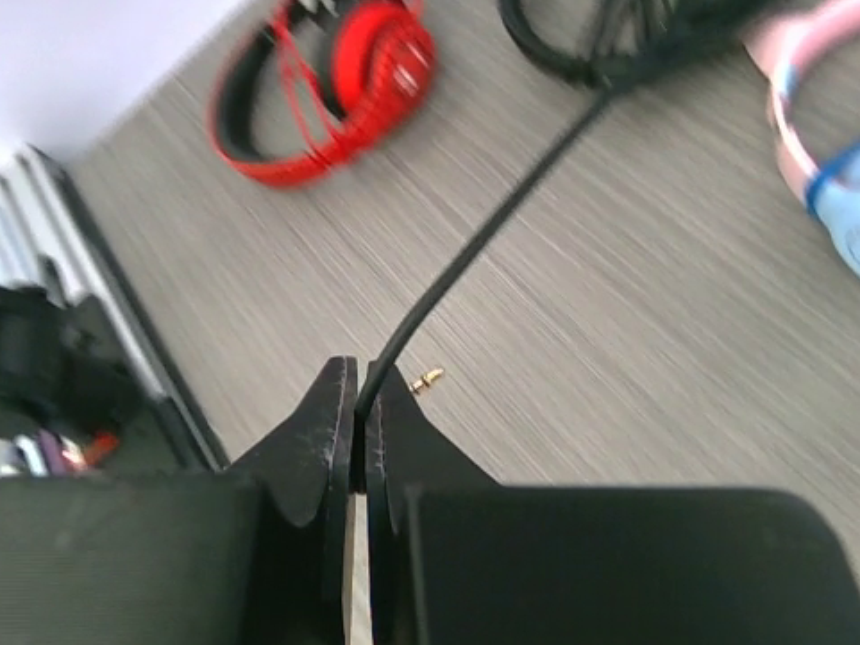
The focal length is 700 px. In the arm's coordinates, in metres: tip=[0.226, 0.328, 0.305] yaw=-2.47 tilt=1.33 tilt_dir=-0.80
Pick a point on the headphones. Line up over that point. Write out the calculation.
Headphones: at (370, 74)
Spot straight below the gripper: (572, 527)
Error right in the picture ≈ -0.091 m
Error up in the picture ≈ 0.294 m
Picture right, in the arm's axes = (cos(yaw), sin(yaw)) = (cos(-2.47), sin(-2.47)) = (-0.783, -0.622)
Picture up, in the arm's axes = (-sin(yaw), cos(yaw)) = (0.622, -0.783)
Move = error right × picture right + error up × picture up = -0.091 × (-0.783, -0.622) + 0.294 × (0.622, -0.783) = (0.254, -0.174) m
Target = tip + move = (0.226, 0.328) + (0.254, -0.174) = (0.480, 0.154) m
Length of the move = √(0.254² + (-0.174)²) = 0.308 m
Lined up before the move (within 0.02 m)? 0.308 ≥ 0.02, so no
